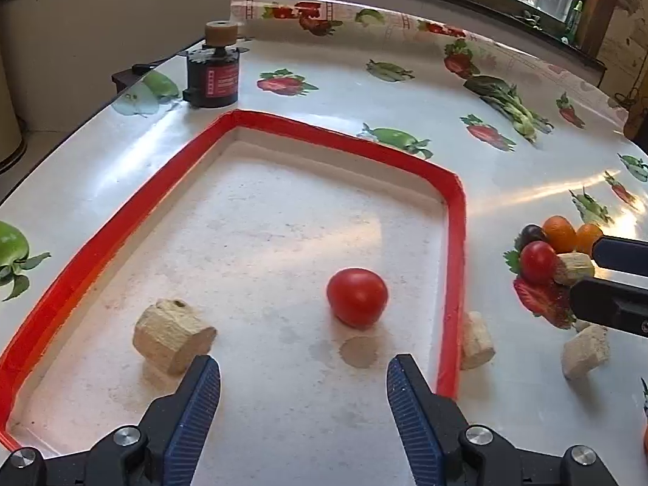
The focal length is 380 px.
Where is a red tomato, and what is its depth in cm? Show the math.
Location: (356, 291)
Endpoints: (328, 282), (383, 310)
Span in pixels = sqrt((383 - 328)^2 + (310 - 282)^2) = 62 px
Actual span ≈ 3.3 cm
Depth = focal length * actual span / span in pixels = 380 * 3.3 / 62 = 20.2 cm
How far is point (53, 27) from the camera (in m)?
1.176
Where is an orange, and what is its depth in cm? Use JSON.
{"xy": [558, 230], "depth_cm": 26.5}
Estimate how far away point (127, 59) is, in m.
1.327
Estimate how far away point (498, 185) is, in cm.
34.0
